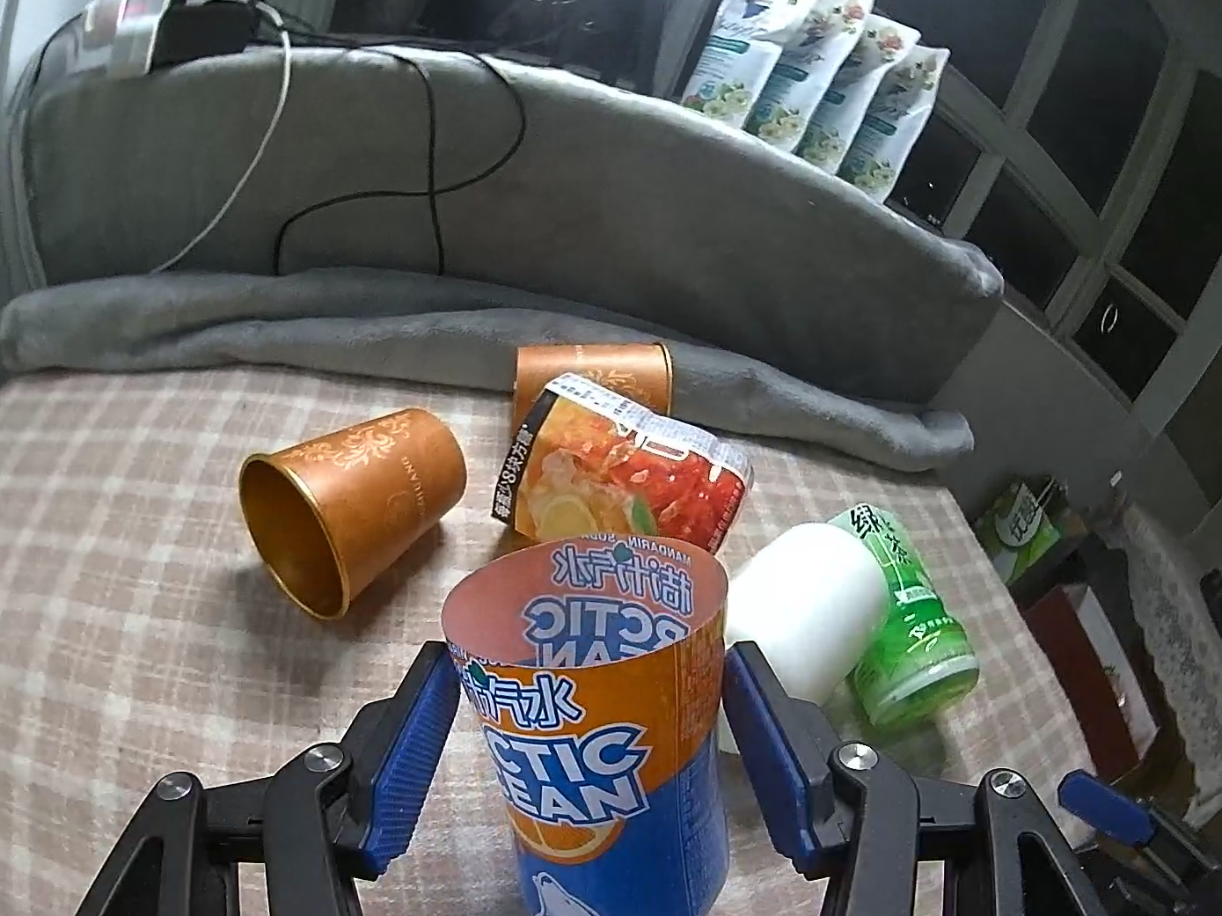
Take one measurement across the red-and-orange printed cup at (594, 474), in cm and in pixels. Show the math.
Actual span ≈ 9.3 cm
Opposite edges: (516, 438), (726, 535)
Apparent span = √((726 − 516)² + (535 − 438)²) = 231 px
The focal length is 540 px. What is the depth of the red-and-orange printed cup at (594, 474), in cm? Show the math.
Distance = focal length × actual span / apparent span = 540 × 9.3 / 231 = 21.7 cm
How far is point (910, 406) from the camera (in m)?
0.467
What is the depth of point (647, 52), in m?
0.756
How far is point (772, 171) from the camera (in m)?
0.295
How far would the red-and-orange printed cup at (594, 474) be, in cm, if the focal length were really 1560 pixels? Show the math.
Distance = focal length × actual span / apparent span = 1560 × 9.3 / 231 = 62.8 cm
